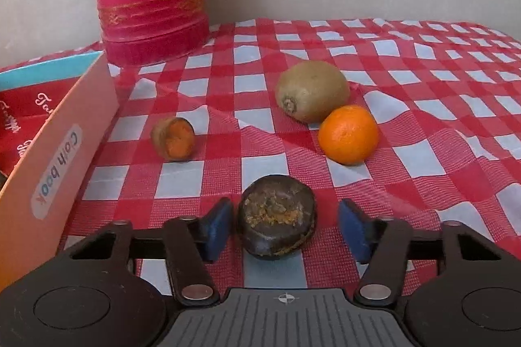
Question: How far is the kiwi located at 310,90 from where the picture was taken? Answer in cm. Digits only.
Answer: 21.3

Question: Width across the orange located at 348,135, please. Answer in cm. Digits only.
Answer: 3.9

Question: Let me know the depth of the orange located at 348,135. Answer in cm. Digits only.
Answer: 18.1

Question: How far is it from the orange located at 348,135 over to the kiwi located at 310,90? Answer in cm. Digits only.
Answer: 4.9

